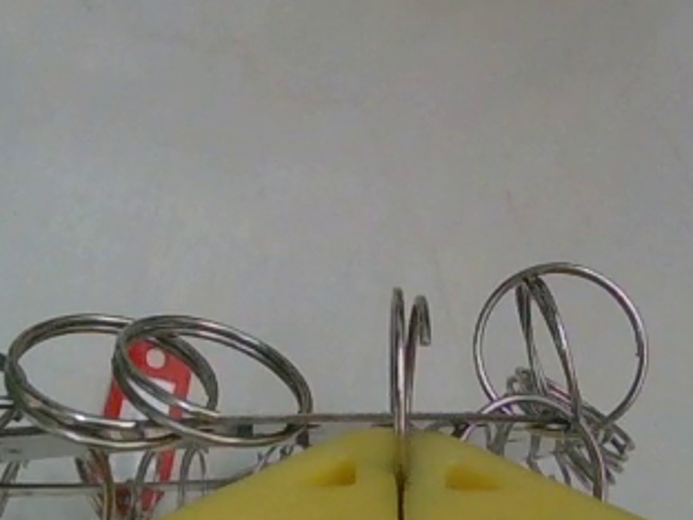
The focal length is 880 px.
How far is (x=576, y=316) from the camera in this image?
1.104ft

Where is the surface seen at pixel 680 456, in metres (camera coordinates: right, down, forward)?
(0.129, 0.075, 0.338)

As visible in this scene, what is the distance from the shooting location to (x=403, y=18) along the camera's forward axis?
34.5 centimetres

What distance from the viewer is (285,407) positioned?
0.27m

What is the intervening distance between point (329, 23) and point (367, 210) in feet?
0.25

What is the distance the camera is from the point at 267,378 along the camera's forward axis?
0.28 m

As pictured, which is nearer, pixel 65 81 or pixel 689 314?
pixel 65 81

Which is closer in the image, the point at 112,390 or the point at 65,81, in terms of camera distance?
the point at 112,390

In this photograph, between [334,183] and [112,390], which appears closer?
[112,390]

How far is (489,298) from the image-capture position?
1.038 feet

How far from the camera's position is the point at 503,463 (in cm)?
8.4

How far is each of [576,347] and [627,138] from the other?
107mm

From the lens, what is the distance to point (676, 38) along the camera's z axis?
1.382 feet

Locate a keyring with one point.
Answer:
(107, 412)

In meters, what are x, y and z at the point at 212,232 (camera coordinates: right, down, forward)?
(-0.042, -0.009, 0.281)

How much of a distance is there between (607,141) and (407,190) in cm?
11.1

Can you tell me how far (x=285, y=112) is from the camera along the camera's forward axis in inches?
12.09

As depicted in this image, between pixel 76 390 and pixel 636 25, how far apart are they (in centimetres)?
30.9
